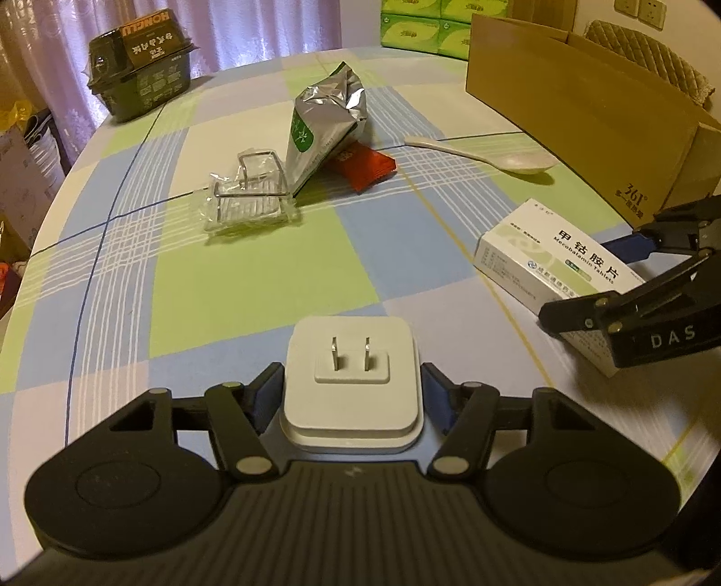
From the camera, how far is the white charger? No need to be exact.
0.13 m.
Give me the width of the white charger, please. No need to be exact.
0.06 m.
